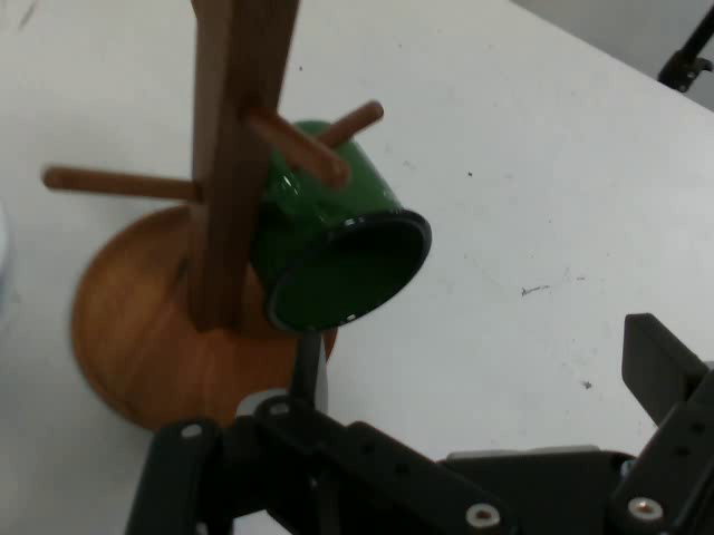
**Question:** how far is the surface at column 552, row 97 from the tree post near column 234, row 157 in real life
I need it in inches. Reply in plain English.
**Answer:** The distance separating the tree post near column 234, row 157 and the surface at column 552, row 97 is roughly 15.4 in.

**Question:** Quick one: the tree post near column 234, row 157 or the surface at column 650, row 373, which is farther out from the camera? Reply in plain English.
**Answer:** Given the surface at column 650, row 373 and the tree post near column 234, row 157, the farther one from the lens is the tree post near column 234, row 157.

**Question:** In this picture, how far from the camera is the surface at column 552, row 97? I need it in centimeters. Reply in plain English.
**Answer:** From the lens, the surface at column 552, row 97 is about 56.6 cm away.

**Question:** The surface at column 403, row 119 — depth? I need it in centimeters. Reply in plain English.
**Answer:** Seen from the camera, the surface at column 403, row 119 lies at a depth of 51.9 cm.

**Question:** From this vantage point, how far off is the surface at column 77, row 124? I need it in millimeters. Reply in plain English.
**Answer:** Seen from the camera, the surface at column 77, row 124 lies at a depth of 457 mm.

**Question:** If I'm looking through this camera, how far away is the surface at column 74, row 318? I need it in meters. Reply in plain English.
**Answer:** The surface at column 74, row 318 sits 0.373 m from the camera.

